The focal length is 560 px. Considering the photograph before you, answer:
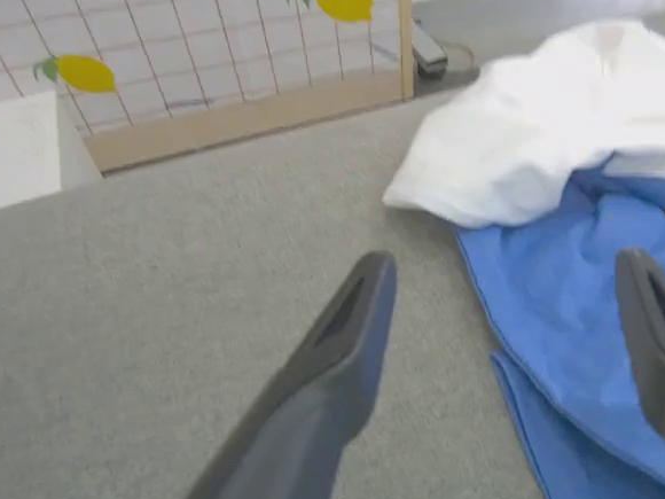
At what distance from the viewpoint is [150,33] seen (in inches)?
30.03

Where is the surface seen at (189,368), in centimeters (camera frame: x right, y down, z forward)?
(-5.3, 4.6, 23.8)

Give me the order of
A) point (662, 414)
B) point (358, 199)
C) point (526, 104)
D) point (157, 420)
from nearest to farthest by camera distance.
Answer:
point (662, 414) < point (157, 420) < point (526, 104) < point (358, 199)

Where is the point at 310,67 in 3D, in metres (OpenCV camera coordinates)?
(-0.031, -0.269, 0.853)

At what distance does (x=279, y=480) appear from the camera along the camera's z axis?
0.242ft

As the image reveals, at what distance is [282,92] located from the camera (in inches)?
34.33

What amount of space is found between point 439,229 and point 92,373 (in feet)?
0.503

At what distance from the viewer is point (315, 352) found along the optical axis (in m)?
0.091

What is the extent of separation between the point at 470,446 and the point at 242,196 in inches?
6.92

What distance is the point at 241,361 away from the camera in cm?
23.7

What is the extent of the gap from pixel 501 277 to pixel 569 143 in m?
0.067

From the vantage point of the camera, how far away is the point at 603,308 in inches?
8.56

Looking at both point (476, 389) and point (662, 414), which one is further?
point (476, 389)

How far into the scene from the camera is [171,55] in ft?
2.589

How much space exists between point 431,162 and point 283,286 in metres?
0.085

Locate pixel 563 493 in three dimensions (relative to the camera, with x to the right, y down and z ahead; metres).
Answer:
(0.076, 0.083, 0.177)

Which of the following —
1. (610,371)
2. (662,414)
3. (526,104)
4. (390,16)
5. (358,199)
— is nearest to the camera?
(662,414)

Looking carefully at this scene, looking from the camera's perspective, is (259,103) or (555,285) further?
(259,103)

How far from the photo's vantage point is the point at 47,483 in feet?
0.711

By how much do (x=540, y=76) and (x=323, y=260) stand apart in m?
0.147

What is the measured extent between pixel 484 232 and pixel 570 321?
5.5 centimetres

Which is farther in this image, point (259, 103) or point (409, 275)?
point (259, 103)

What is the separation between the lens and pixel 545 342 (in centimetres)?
21.1
